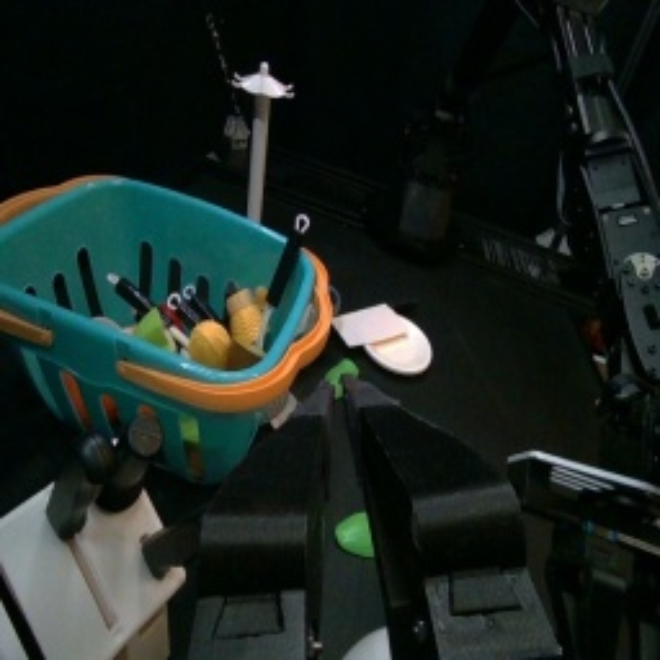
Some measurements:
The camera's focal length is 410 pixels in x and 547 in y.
Input: Which one is more in the foreground, point 220,253 or point 462,560?
Output: point 462,560
Input: When you look at this picture and think about how far things are from the camera, which would you say is nearer, point 266,547 or point 511,351?
Output: point 266,547
Input: Distance from point 68,540 to point 60,576?
Output: ~12 millimeters
Input: Which of these two is further from the camera: point 511,117, point 68,540?
Output: point 511,117
Input: How far apart, point to point, are point 462,560 and point 266,547?
Output: ~34 millimeters
Input: How far away does point 60,576 sit from the point where this was shot?
Output: ~182 millimeters
